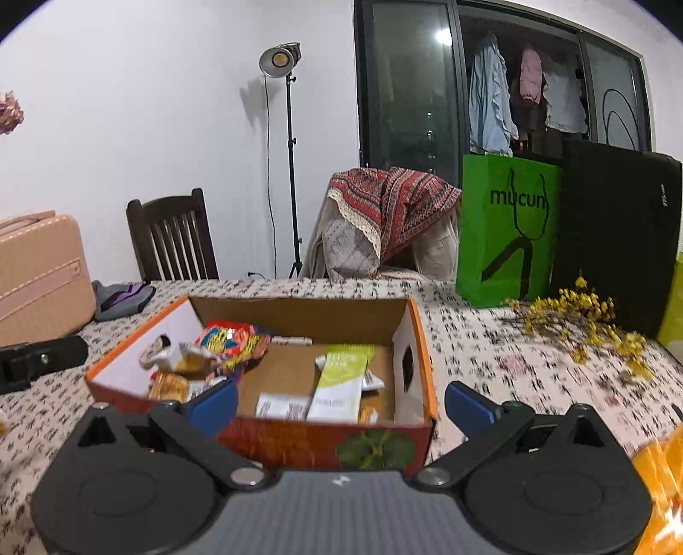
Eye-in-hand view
(1) Compare the depth of the green bag seen at column 507, row 230 and the red-yellow bag seen at column 232, row 341. Which is farther? Use a full sentence.
Solution: Out of the green bag seen at column 507, row 230 and the red-yellow bag seen at column 232, row 341, the one further from the camera is the green bag.
(2) Give the depth of the green-white packet seen at column 341, row 379 relative to the camera. Use a full sentence.
Solution: The camera sees the green-white packet seen at column 341, row 379 at a depth of 30.5 cm.
(3) What depth does the camera see the surface at column 397, row 92 at? Use a full sentence.
Solution: The surface at column 397, row 92 has a depth from the camera of 165.4 cm.
(4) How much distance separates the camera from the surface at column 383, row 246? Use a full sentence.
Solution: The distance between the lens and the surface at column 383, row 246 is 109.6 cm.
(5) Which has the larger depth value, the surface at column 306, row 386 or the surface at column 400, row 243? Use a full sentence.
Solution: Comparing the surface at column 400, row 243 and the surface at column 306, row 386, the more distant object is the surface at column 400, row 243.
(6) Is the surface at column 526, row 183 less than 21 cm away from where the picture was taken? (yes/no)
Solution: no
(7) What depth does the camera see the surface at column 372, row 275 at? Use a full sentence.
Solution: The surface at column 372, row 275 sits 109.1 cm from the camera.
(8) In this image, is the surface at column 314, row 94 over 330 cm away from the camera? (yes/no)
Solution: no
